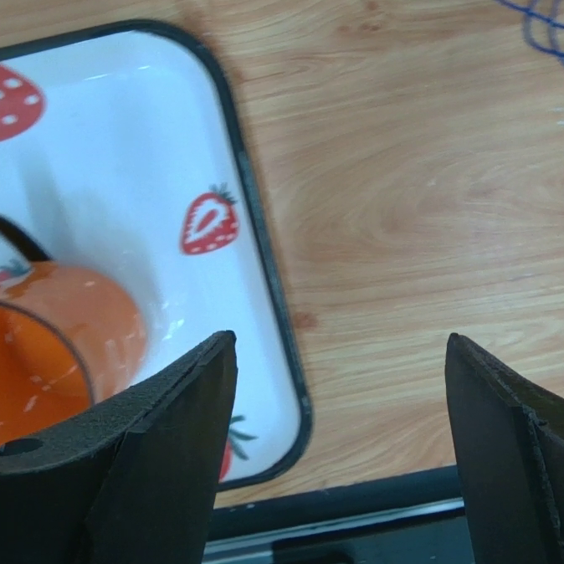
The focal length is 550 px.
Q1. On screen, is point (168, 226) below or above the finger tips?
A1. above

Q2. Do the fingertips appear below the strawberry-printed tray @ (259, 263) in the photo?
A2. yes

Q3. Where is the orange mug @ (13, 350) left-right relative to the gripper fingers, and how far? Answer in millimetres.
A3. 187 mm left

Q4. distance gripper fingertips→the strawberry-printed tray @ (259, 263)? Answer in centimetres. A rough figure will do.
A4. 17 cm

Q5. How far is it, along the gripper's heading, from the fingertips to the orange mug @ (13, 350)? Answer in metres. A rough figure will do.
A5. 0.08 m

